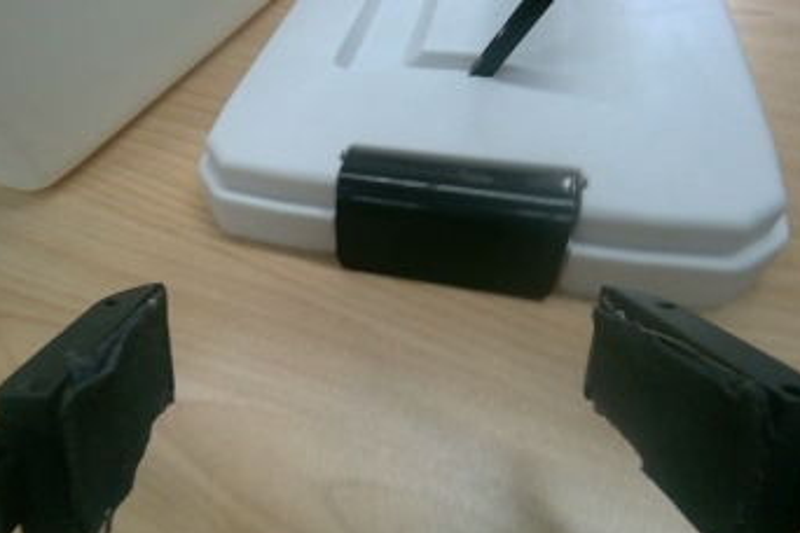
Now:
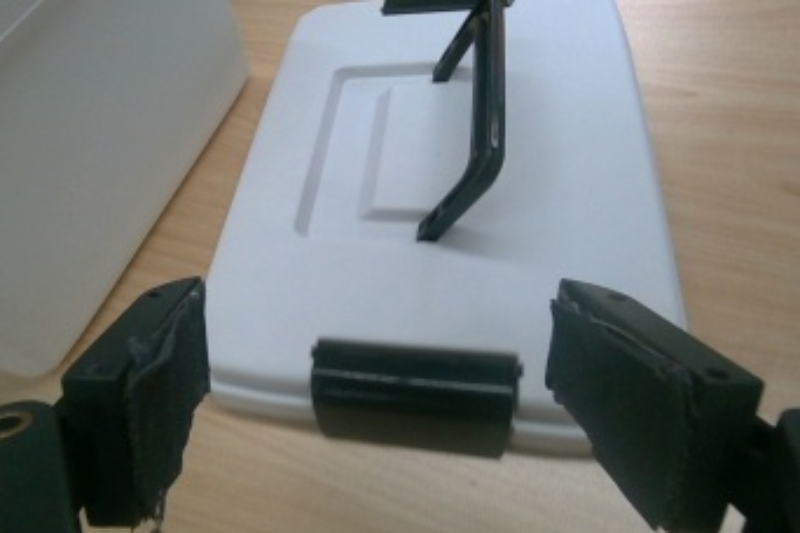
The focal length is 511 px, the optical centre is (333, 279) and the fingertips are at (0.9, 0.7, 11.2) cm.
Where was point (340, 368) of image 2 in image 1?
[371, 174]
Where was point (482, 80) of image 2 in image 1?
out of view
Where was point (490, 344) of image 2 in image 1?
[545, 160]
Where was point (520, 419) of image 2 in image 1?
[578, 242]
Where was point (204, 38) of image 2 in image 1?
out of view
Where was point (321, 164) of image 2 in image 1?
[371, 16]
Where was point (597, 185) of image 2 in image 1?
[673, 43]
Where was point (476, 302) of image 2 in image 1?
[532, 127]
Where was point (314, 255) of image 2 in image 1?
[354, 82]
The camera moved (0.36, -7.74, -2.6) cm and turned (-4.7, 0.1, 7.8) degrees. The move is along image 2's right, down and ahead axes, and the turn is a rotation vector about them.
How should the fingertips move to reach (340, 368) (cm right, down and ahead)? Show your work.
In image 1: (371, 174)
Lens distortion: small
Corrected for the turn = (371, 174) rotated by (4.7, -0.1, -7.8) degrees = (353, 125)
Disparity in y = 125 - 368 = -243 px
Pixels from centre = 125 - 279 = -154 px
Depth = (focal length * move down - pixels from centre * move ahead) / disparity = (511 * (-7.74) - (-154) * (-2.6)) / (-243) = (-3955.14 - 400.4) / (-243) = -4355.54 / (-243) = 17.9 cm
Right of the camera = (x - centre x) * depth / focal length = (340 - 333) * 17.9 / 511 = 0.2 cm
Down from the camera = (y - centre y) * depth / focal length = (368 - 279) * 17.9 / 511 = 3.1 cm
Offset = (right, down, depth) - fingertips = (0.2, 3.1, 17.9) - (0.9, 0.7, 11.2) = (-0.7, 2.4, 6.7) cm
Would the fingertips close on that exact spot? no
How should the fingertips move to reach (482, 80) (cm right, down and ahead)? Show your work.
In image 1: out of view, so can't triangulate
Estimated depth ≈ 18.6 cm
Right of the camera = (x - centre x) * depth / focal length = (482 - 333) * 18.6 / 511 = 5.4 cm
Down from the camera = (y - centre y) * depth / focal length = (80 - 279) * 18.6 / 511 = -7.2 cm
Offset = (right, down, depth) - fingertips = (5.4, -7.2, 18.6) - (0.9, 0.7, 11.2) = (4.5, -7.9, 7.4) cm
Would the fingertips close on that exact spot? no
